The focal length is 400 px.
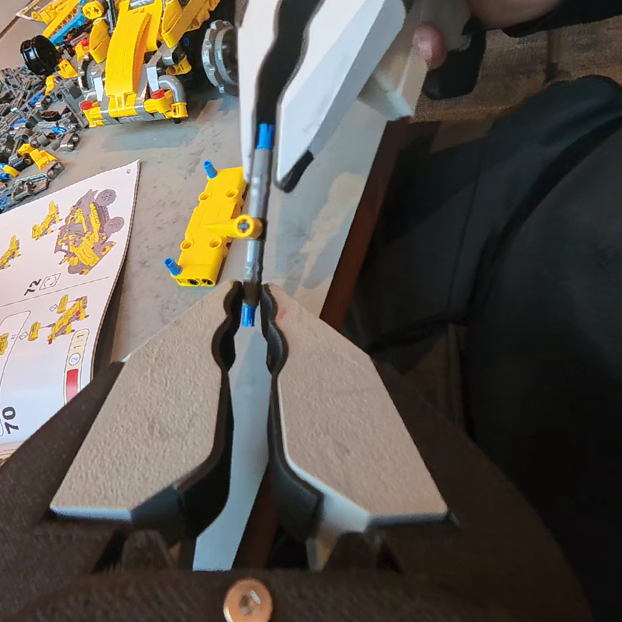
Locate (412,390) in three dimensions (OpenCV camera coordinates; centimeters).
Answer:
(2.1, 1.7, 9.2)

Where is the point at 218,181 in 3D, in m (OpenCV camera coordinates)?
(-0.053, -0.071, 0.217)

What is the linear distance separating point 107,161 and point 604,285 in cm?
28.9

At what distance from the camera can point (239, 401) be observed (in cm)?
15.5

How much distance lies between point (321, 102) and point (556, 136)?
0.204 m

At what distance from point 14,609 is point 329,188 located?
19.0 cm

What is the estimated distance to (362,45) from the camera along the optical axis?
131 mm

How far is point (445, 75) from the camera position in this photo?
214 millimetres

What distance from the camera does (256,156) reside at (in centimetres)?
14.5

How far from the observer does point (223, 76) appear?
9.69 inches

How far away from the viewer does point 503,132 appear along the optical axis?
0.964 feet

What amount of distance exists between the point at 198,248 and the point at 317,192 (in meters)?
0.065

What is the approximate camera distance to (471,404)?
205mm

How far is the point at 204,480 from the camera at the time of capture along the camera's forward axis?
66 millimetres

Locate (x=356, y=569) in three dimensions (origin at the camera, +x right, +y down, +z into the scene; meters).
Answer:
(0.006, 0.036, 0.057)

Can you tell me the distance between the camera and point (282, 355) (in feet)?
0.326
